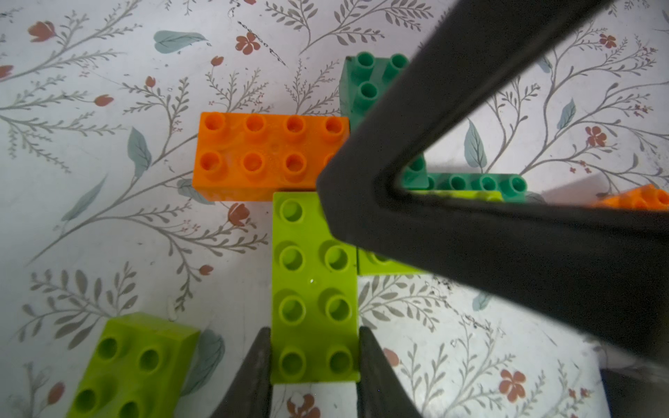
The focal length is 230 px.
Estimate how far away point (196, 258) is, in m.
0.115
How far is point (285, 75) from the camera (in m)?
0.146
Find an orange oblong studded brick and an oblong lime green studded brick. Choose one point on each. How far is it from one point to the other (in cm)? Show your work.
Orange oblong studded brick: at (259, 154), depth ~ 9.5 cm
Oblong lime green studded brick: at (314, 263), depth ~ 8.7 cm
Offset in the image plane ~ 4.6 cm
Depth offset = 9.5 - 8.7 = 0.8 cm
Straight-line distance = sqrt(offset in the image plane**2 + depth offset**2) = sqrt(4.6**2 + 0.8**2) = 4.7 cm
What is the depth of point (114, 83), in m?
0.137
